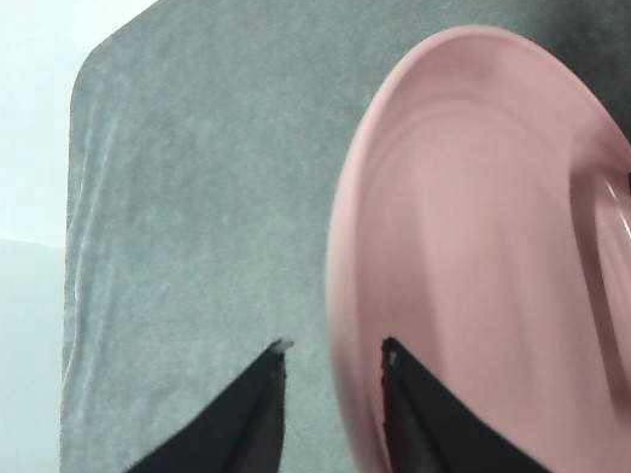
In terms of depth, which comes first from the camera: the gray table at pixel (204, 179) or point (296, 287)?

Point (296, 287)

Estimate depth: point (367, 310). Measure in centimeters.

Roughly 12.5 cm

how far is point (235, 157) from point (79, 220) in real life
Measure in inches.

Roughly 9.5 in

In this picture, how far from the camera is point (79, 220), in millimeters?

Roughly 601 mm

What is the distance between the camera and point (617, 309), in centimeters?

Roughly 20.9 cm

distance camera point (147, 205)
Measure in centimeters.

Roughly 52.7 cm

